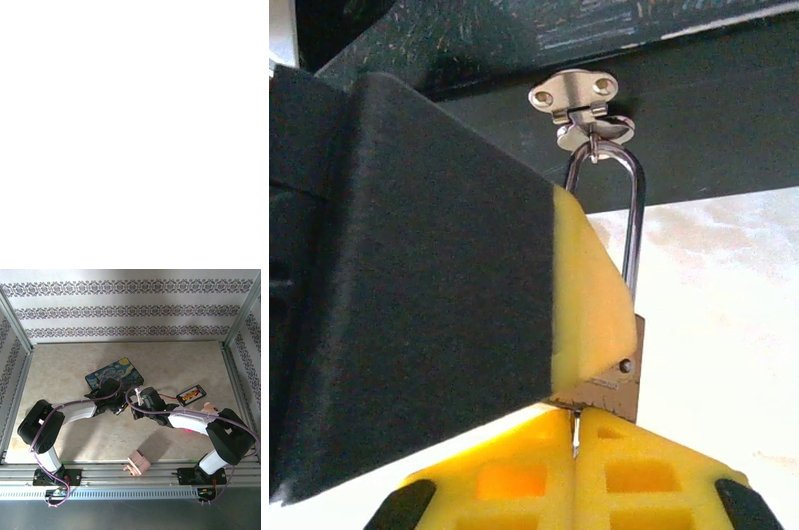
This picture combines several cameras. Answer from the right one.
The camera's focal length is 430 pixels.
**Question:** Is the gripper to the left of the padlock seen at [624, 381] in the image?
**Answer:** yes

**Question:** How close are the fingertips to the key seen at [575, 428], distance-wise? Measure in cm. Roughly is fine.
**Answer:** 1

